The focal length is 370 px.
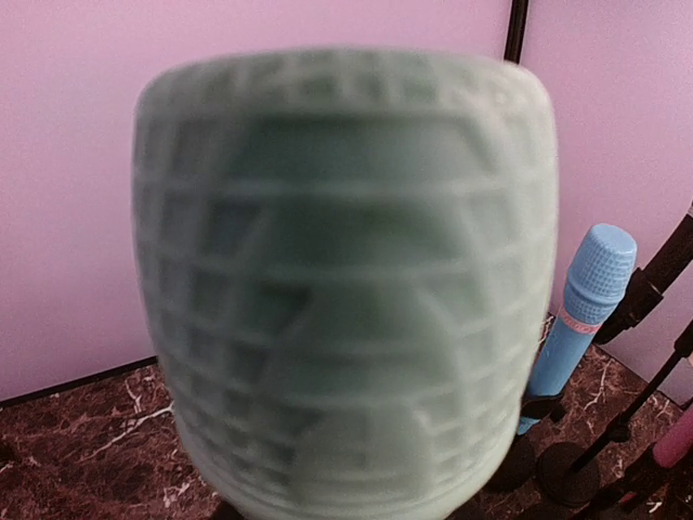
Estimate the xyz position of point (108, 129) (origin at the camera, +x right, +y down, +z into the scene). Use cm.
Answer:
(-28.3, -16.3, 38.0)

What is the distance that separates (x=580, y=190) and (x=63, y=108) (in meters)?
0.944

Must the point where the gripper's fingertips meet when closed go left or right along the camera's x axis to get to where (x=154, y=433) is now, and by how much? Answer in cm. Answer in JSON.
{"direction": "left", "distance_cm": 25.6}

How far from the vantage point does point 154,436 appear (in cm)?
43.1

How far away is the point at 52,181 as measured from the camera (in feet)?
1.189

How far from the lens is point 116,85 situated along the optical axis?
0.359 m

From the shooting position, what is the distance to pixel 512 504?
1.257ft

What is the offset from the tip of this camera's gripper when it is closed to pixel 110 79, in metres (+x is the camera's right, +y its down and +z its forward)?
(-0.274, -0.272, 0.259)

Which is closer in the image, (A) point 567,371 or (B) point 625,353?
(A) point 567,371

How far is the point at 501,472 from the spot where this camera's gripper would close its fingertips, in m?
0.447

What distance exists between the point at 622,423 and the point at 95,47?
762 mm

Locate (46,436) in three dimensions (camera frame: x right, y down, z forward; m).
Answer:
(-0.423, 0.253, 0.381)

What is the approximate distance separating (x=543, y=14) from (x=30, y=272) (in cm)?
109.4

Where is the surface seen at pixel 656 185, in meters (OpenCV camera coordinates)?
(0.644, -0.152, 0.545)

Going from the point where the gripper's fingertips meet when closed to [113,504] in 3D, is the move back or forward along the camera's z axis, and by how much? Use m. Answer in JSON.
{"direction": "back", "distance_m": 0.036}

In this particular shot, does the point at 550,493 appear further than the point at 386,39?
No

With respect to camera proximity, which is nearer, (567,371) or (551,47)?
(567,371)

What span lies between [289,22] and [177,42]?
0.532 feet

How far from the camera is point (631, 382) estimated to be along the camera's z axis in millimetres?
567

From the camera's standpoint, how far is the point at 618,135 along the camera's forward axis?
58.9 centimetres

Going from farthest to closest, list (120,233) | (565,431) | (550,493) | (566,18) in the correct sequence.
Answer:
(566,18) → (565,431) → (120,233) → (550,493)

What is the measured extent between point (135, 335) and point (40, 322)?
0.161 metres

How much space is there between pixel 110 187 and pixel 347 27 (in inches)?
16.39

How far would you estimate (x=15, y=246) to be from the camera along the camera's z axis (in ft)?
1.184

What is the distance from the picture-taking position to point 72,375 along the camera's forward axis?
48.7 centimetres

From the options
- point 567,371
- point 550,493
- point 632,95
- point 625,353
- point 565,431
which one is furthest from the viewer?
point 625,353

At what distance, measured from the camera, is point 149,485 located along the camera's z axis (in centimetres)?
7.2
